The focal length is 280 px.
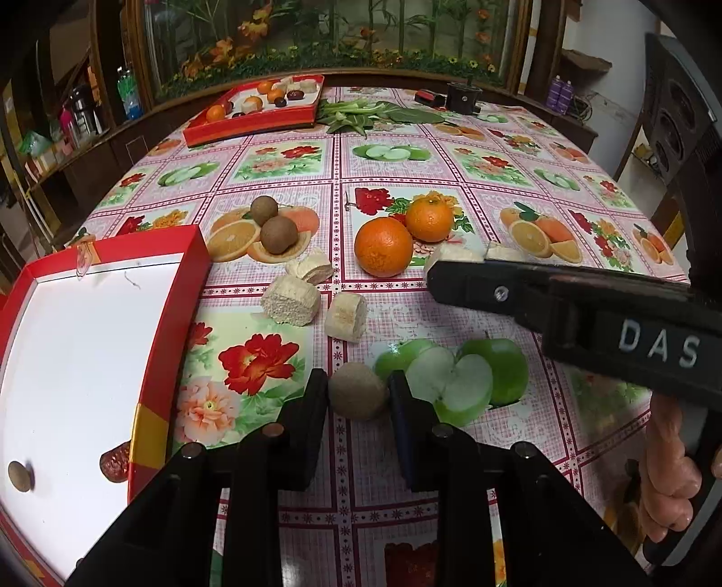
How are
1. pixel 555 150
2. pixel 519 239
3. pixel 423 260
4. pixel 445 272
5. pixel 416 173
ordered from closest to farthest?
pixel 445 272 → pixel 423 260 → pixel 519 239 → pixel 416 173 → pixel 555 150

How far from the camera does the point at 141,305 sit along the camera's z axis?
0.466 feet

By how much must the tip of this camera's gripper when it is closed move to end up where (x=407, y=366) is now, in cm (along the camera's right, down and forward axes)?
(2.5, -0.5, 0.5)

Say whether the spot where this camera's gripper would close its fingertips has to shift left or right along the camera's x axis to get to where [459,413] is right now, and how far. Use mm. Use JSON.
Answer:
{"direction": "right", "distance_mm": 49}

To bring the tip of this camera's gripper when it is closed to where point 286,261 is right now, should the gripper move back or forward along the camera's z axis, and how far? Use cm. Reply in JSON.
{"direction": "forward", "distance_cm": 4.5}

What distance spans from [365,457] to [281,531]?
51 mm

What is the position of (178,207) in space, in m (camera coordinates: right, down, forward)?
(-0.175, -0.096, 0.218)

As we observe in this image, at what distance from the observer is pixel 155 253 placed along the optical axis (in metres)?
0.156

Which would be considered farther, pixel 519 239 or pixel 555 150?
pixel 555 150

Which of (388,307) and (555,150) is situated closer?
(388,307)

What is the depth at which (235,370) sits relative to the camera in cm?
13.1

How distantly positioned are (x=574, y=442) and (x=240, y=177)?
0.343m

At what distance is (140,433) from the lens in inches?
3.00

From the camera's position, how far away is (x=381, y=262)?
5.92 inches

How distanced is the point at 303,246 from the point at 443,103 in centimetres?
49.6

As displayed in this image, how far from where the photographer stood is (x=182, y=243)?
15.2cm

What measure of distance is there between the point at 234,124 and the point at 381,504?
0.426m

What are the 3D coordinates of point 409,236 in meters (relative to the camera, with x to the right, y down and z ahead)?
(0.029, -0.039, 0.153)

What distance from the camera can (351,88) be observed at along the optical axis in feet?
1.542

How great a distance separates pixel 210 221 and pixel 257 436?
0.193 m

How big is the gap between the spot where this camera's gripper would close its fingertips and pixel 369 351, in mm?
16

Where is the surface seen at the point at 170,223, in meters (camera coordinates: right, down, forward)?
(-0.171, -0.075, 0.204)

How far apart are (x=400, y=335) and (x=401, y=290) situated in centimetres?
3.1

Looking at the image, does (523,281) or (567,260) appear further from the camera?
(567,260)

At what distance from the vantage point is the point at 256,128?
0.308 meters

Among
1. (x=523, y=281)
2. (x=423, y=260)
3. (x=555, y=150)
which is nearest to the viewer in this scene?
(x=523, y=281)

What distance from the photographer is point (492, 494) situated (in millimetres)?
95
